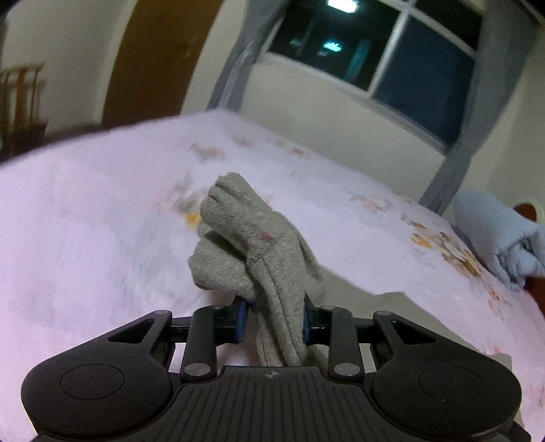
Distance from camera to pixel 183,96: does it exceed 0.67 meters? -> yes
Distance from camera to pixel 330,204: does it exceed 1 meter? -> no
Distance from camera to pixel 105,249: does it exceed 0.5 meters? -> no
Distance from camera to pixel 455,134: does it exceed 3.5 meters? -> no
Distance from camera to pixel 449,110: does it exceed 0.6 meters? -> yes
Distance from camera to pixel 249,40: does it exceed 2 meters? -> no
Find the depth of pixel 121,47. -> about 1.39 meters
